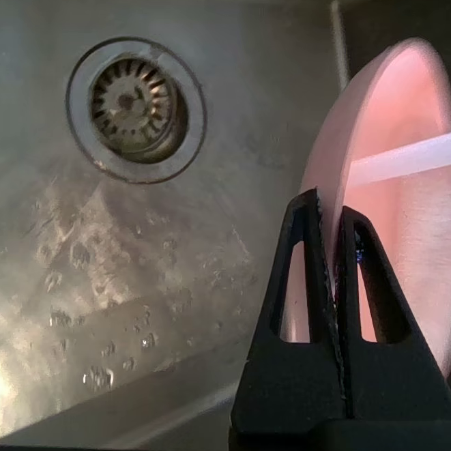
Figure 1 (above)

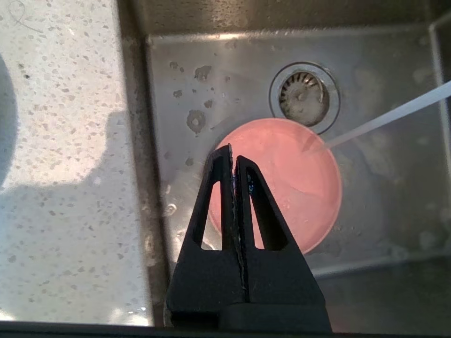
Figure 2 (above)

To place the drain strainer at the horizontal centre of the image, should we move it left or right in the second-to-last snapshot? right
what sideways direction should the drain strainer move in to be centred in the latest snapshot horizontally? left
